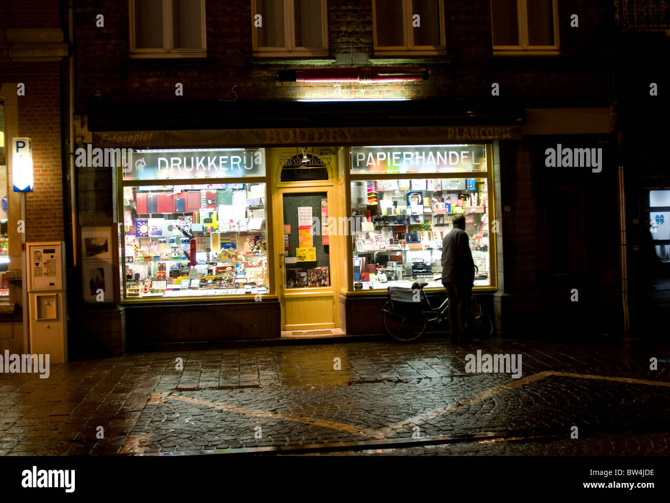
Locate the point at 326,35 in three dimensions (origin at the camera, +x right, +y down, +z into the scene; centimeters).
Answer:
(-16, -381, 1007)

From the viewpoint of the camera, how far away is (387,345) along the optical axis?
978 centimetres

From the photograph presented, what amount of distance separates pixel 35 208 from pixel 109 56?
9.27ft

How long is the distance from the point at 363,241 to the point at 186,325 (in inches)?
137

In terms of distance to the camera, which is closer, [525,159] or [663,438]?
[663,438]

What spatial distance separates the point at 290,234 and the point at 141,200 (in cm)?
271

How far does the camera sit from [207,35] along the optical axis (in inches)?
386

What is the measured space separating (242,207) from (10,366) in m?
4.44

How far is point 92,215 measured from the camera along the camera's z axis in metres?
9.56

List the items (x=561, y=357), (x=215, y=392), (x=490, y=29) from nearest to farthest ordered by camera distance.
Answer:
(x=215, y=392) → (x=561, y=357) → (x=490, y=29)

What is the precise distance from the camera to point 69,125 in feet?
31.1

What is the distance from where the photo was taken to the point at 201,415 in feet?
20.5

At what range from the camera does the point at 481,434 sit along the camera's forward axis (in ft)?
18.0

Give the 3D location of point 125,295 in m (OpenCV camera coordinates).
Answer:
(-3.65, 0.76, 9.95)

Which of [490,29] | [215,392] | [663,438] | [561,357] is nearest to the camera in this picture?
[663,438]

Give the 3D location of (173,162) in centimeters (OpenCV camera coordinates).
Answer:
(-284, -157, 1005)

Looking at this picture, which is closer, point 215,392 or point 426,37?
point 215,392

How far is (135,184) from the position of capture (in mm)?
9971

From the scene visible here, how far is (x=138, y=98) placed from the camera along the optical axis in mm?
9705

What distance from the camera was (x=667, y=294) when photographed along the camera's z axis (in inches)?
419

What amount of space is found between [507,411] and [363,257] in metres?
4.84

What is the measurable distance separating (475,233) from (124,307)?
643 cm
